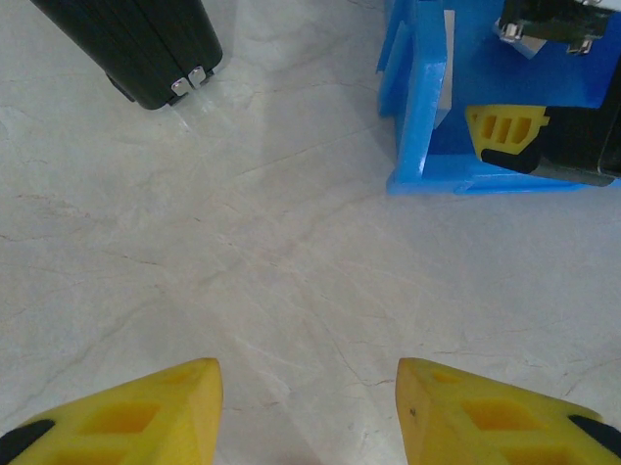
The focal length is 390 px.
Say the depth of the spot at pixel (232, 69). 0.268m.
Taking 0.1m as the threshold, is the spot at pixel (388, 101) beyond it from the camera? yes
Report the depth value at the spot at pixel (70, 314). Approximately 0.251m.
How much distance separates the camera from the spot at pixel (249, 32)? Roughly 0.271m from the viewpoint.
i need the depth for the spot at pixel (159, 179) Looks like 0.260m.
Is the camera more than 0.2m away from the spot at pixel (165, 290)? yes
what is distance of the spot at pixel (335, 273) to the camera About 0.252m from the camera.
